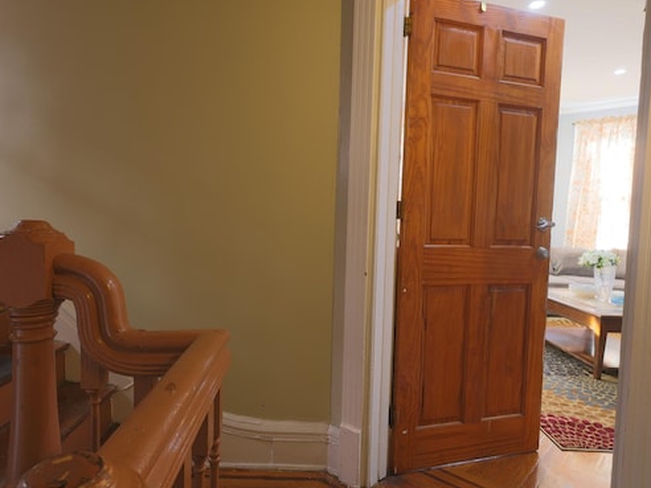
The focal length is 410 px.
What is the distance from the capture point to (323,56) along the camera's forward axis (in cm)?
174

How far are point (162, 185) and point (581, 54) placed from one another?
4450 mm

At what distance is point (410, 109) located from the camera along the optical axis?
1757 mm

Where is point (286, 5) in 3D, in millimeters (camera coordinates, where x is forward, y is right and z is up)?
(1735, -170, 1018)

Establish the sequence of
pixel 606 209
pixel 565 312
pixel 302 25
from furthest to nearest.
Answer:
pixel 606 209, pixel 565 312, pixel 302 25

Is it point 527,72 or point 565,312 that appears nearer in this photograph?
point 527,72

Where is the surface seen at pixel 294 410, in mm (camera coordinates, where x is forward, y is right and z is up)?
(1835, -143, -748)

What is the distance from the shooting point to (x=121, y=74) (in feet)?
5.95

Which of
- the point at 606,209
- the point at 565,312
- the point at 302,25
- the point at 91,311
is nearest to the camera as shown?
the point at 91,311

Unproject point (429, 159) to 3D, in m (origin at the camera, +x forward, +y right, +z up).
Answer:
(1.81, 0.45, 0.37)

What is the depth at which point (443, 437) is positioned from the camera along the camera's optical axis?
1.94 metres

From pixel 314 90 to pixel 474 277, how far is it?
1114mm

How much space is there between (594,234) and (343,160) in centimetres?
567

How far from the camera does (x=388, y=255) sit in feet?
5.74

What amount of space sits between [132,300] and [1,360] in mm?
543

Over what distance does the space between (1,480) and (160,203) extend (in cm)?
113

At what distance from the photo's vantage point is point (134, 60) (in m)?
1.80

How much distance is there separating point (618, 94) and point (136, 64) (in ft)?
20.2

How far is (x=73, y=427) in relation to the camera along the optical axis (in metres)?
1.44

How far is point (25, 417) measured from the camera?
70 centimetres

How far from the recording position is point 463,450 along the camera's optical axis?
1.98 m

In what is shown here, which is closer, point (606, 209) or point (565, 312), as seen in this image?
point (565, 312)

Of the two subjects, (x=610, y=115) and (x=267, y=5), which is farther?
(x=610, y=115)
